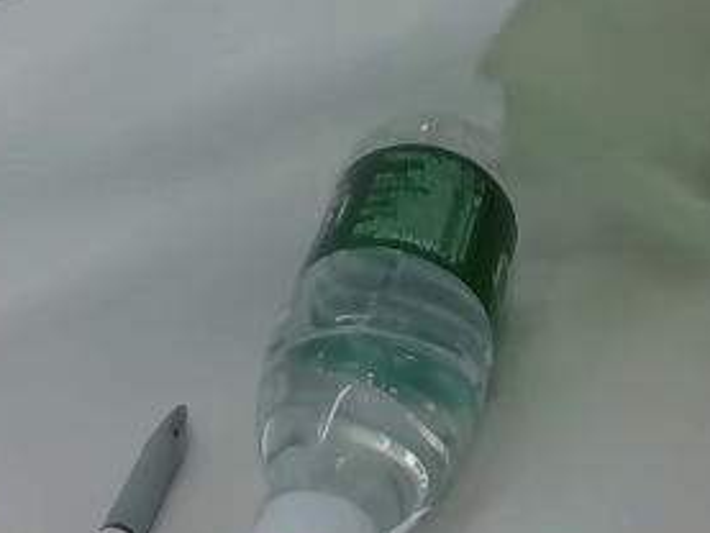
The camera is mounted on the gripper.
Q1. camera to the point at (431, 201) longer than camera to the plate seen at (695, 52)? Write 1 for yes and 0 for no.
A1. 0

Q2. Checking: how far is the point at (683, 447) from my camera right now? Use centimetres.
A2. 41.1 cm

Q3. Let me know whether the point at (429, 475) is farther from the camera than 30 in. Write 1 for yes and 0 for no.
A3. 0

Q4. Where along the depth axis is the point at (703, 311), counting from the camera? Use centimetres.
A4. 45.4 cm

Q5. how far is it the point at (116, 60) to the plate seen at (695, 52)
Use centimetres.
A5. 32.3 cm

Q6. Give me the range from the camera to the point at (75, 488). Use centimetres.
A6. 48.1 cm

